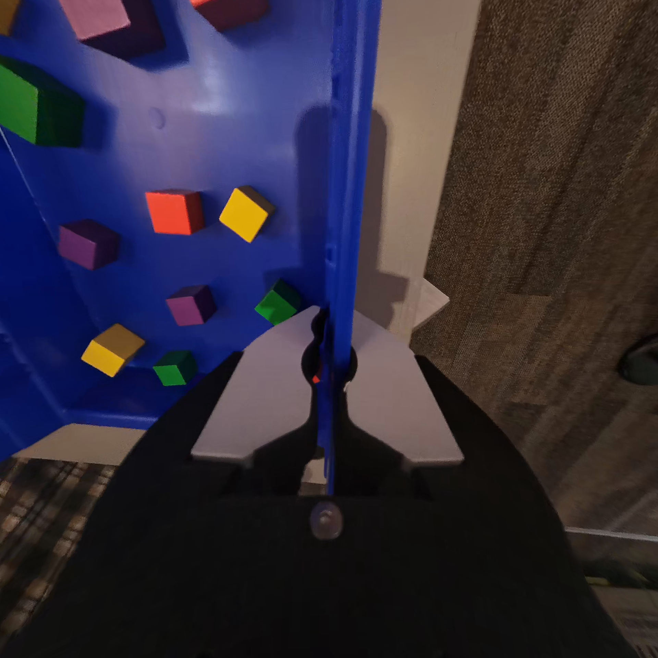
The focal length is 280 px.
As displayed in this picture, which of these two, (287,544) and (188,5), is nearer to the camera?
(287,544)

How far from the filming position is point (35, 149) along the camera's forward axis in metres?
0.150

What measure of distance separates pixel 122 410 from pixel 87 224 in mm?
125

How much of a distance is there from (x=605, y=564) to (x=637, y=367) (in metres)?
1.758

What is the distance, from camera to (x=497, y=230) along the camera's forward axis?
2.780 feet

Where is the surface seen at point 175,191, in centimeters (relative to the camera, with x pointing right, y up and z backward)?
(-8.1, 7.3, -14.6)

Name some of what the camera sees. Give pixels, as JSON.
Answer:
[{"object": "blue box", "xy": [343, 178]}]

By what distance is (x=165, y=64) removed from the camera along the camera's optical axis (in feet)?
0.416

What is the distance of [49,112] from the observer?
124 mm

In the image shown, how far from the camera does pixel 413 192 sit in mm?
154

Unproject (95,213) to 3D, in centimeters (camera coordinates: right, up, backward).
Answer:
(-14.0, 7.0, -16.6)

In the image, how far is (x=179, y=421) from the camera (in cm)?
7.1

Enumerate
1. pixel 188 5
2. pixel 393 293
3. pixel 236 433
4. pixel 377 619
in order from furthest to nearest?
pixel 393 293 > pixel 188 5 > pixel 236 433 > pixel 377 619

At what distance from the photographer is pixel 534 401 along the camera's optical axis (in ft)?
3.877

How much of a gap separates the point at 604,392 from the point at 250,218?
1.559m

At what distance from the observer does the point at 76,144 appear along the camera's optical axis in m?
0.144

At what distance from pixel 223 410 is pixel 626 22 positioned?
1.109 metres

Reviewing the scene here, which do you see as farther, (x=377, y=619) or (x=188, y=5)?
(x=188, y=5)
